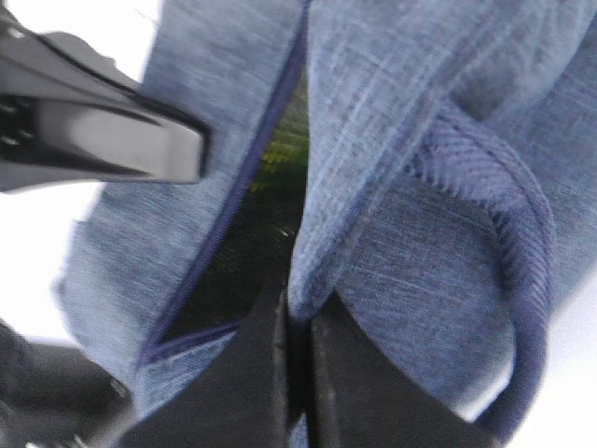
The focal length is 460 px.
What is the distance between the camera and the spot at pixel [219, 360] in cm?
Roughly 7.8 centimetres.
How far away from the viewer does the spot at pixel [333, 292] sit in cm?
Roughly 10.2 centimetres.
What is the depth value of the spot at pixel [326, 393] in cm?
Roughly 6.8 centimetres.
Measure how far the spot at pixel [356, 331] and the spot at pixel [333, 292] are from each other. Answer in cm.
Roughly 1.6 centimetres.
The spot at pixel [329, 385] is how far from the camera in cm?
Roughly 7.0 centimetres.
